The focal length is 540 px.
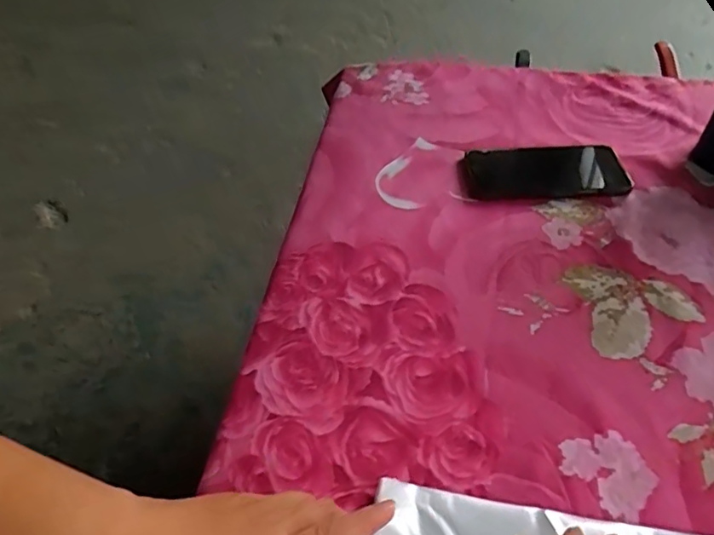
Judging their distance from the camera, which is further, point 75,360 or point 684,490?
point 75,360

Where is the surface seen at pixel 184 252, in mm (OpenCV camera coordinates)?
(-495, -43, 1560)

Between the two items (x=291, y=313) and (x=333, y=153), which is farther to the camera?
(x=333, y=153)

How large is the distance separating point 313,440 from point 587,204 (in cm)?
35.5

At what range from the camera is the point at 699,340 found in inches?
17.19

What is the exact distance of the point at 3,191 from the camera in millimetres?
1288

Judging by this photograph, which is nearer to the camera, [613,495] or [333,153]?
[613,495]

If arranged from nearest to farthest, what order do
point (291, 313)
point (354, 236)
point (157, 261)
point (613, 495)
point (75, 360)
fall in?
1. point (613, 495)
2. point (291, 313)
3. point (354, 236)
4. point (75, 360)
5. point (157, 261)

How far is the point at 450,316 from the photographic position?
0.459m

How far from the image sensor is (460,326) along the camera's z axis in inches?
17.82

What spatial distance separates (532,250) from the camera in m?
0.509

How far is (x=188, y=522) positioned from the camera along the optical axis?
0.285 metres

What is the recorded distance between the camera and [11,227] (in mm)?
1285

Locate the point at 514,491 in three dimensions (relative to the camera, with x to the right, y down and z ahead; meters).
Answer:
(0.107, 0.153, 0.370)

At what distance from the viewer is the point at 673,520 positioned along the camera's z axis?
0.355 m

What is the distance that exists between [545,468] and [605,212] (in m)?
0.271

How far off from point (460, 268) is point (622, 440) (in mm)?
187

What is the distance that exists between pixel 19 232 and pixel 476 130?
1156 millimetres

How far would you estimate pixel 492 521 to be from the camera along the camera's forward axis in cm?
35.0

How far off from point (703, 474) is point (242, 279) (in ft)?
3.219

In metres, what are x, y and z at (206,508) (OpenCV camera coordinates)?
(-0.082, 0.131, 0.296)

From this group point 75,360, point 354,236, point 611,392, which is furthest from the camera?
point 75,360

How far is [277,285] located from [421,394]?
0.554ft
